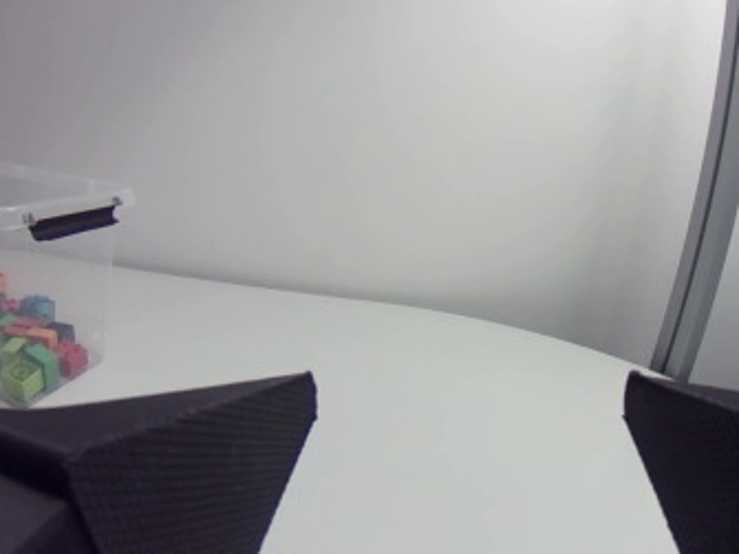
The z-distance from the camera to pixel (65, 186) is 47.3 cm.
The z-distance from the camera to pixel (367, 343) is 63.9 cm.
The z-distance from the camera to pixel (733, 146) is 54.2 cm.
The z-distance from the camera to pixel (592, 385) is 58.0 cm.
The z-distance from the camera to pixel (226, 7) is 69.8 cm.
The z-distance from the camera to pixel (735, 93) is 52.8 cm.
